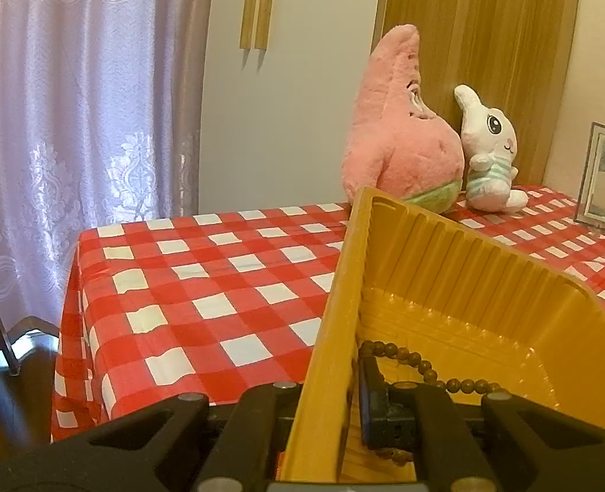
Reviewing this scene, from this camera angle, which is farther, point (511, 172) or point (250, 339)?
point (511, 172)

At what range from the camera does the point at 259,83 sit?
856 mm

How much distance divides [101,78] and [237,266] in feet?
3.35

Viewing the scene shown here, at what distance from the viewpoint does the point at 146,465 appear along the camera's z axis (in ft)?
0.21

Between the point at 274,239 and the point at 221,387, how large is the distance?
0.23 meters

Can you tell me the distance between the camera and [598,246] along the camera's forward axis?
550 mm

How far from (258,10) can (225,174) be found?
0.44 m

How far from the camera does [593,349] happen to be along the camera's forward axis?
24.0 cm

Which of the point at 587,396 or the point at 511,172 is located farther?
the point at 511,172

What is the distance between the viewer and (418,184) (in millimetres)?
463

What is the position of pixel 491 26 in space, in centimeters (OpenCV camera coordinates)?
(29.6, -36.1, 58.9)

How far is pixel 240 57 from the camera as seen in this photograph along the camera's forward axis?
36.15 inches

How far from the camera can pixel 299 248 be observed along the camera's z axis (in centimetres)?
44.2

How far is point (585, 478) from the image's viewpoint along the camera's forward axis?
0.171 ft

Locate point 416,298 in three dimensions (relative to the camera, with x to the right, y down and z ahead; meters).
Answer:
(0.085, 0.039, 0.312)

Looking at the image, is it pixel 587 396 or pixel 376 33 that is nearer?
pixel 587 396

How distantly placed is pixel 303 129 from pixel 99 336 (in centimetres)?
53.5

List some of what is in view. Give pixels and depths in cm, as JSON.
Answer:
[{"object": "yellow plastic tray", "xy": [480, 263], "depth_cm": 30.1}, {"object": "red-and-white checked tablecloth", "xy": [219, 286], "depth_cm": 35.6}]
